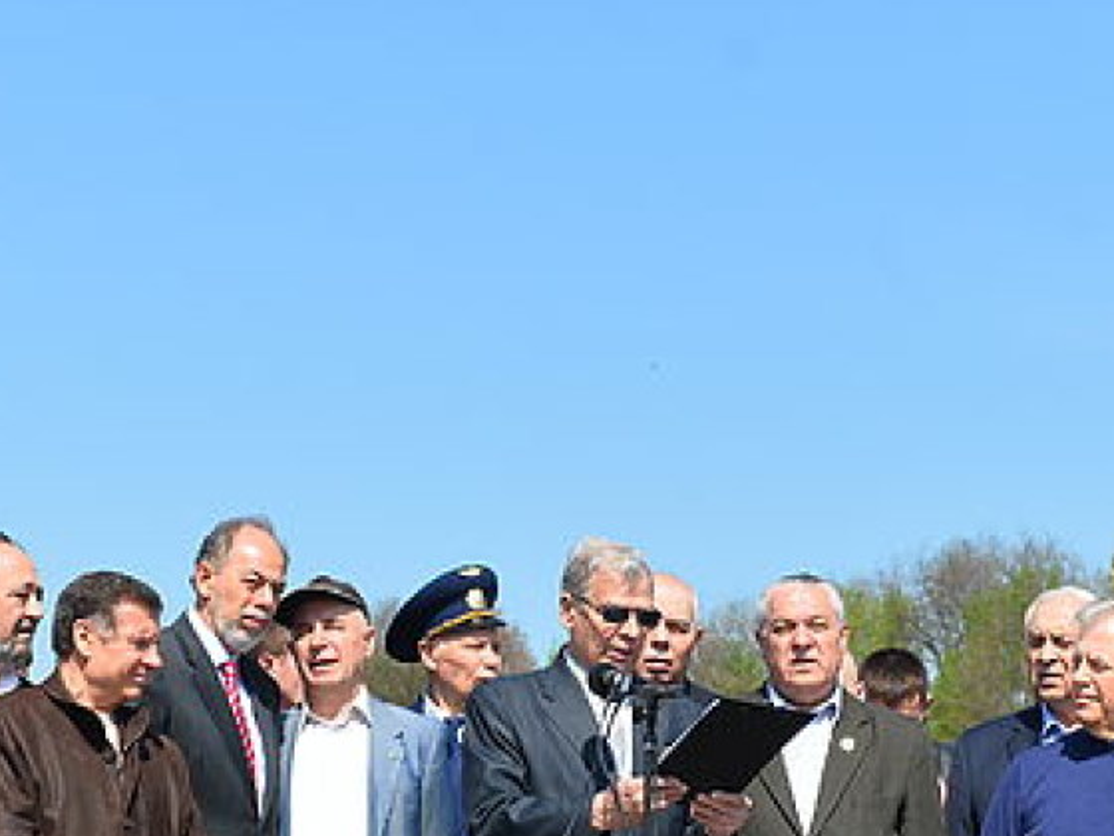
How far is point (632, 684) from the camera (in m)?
6.309
